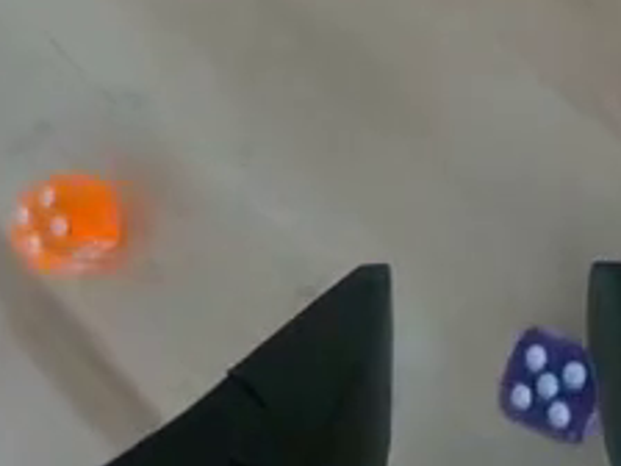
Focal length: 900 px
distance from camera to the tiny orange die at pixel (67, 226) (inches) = 6.5
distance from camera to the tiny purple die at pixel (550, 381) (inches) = 5.4
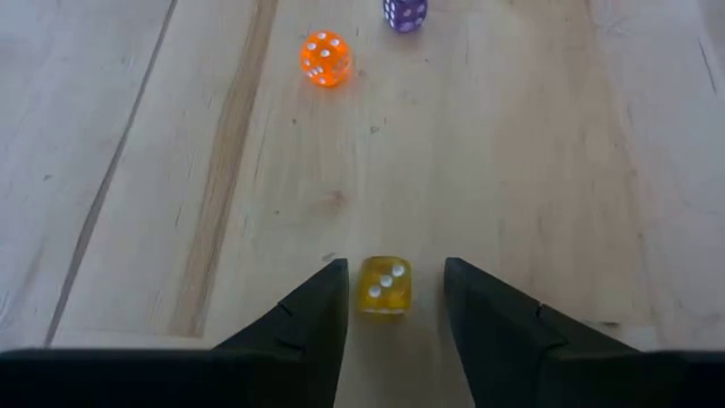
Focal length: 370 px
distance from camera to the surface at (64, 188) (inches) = 4.9
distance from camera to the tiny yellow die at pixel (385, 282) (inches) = 4.1
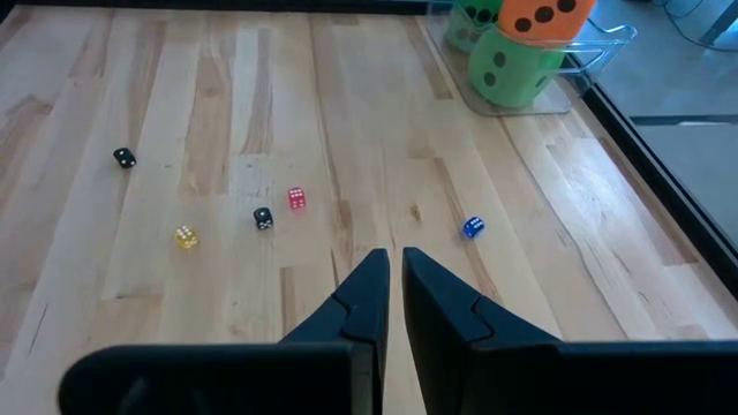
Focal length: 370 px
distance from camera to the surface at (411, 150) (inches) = 16.0
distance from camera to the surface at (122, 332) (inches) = 10.4
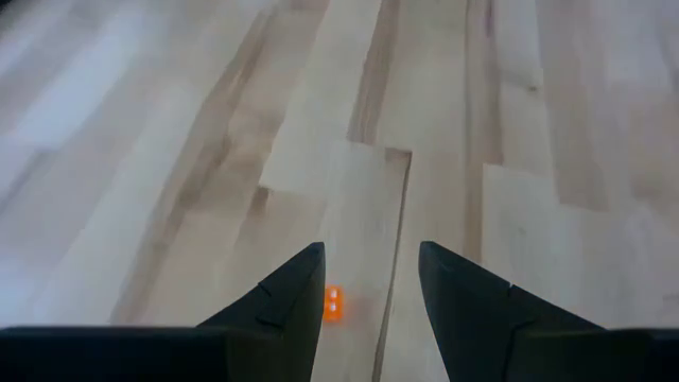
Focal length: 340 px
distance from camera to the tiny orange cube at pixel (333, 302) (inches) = 6.7
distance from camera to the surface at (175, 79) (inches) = 9.9
